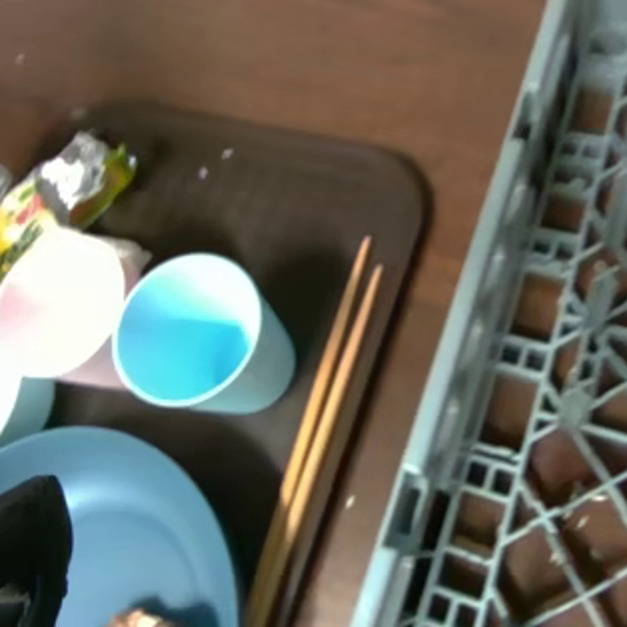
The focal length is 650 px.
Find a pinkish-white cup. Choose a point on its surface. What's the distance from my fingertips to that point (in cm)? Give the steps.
Where the fingertips would meet: pixel (405, 530), depth ≈ 9.5 cm
Pinkish-white cup: pixel (68, 282), depth ≈ 34.6 cm
Forward = object depth - fingertip depth = 34.6 - 9.5 = 25.1 cm
Right of the fingertips ≈ -18.1 cm
Down from the fingertips ≈ -4.0 cm
Total distance = √(forward² + right² + down²) = √(25.1² + (-18.1)² + (-4.0)²) = 31.2 cm
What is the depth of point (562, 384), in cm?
35.0
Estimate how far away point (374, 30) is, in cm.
47.3
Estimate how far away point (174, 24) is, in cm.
51.2
